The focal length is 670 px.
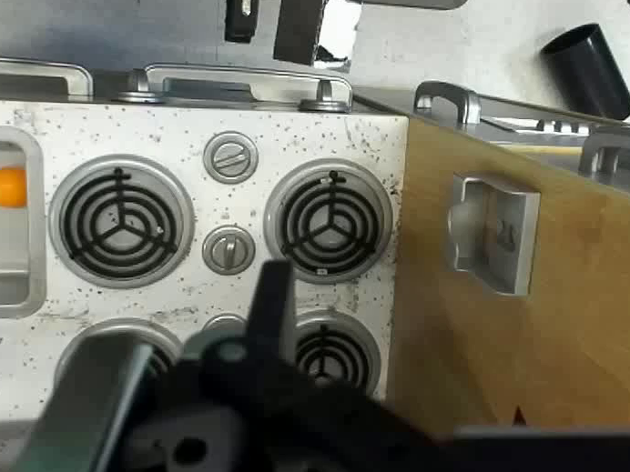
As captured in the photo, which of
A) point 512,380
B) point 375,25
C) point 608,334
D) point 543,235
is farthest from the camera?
point 375,25

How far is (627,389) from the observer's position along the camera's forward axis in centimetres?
30.2

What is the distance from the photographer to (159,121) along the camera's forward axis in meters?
0.64

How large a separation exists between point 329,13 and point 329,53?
27mm

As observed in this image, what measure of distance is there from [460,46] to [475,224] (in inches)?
30.30

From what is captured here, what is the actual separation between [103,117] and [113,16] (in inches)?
22.91

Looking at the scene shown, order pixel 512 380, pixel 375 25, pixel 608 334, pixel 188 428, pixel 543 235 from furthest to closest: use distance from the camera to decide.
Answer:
pixel 375 25 > pixel 512 380 > pixel 543 235 > pixel 608 334 > pixel 188 428

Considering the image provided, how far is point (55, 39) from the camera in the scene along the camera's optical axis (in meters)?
1.13

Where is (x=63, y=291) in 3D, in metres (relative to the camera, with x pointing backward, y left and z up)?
(-0.669, 0.242, -0.053)

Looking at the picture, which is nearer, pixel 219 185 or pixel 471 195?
pixel 471 195

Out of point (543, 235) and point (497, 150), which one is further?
point (497, 150)

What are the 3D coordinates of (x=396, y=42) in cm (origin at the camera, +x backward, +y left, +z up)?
(-112.9, -14.0, 33.4)

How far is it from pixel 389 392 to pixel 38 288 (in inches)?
14.49

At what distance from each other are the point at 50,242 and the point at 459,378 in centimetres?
40.0

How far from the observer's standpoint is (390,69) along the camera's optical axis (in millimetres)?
1141

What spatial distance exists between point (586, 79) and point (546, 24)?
0.14 meters

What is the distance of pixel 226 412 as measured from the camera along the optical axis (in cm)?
10.6

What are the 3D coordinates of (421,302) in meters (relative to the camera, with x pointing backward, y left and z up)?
(-0.611, -0.099, -0.061)

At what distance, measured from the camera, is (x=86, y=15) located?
112.5 cm

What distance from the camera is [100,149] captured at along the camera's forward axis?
25.03 inches

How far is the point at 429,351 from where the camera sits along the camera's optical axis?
0.59m

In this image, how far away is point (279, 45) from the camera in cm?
47.3

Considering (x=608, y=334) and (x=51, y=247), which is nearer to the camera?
(x=608, y=334)
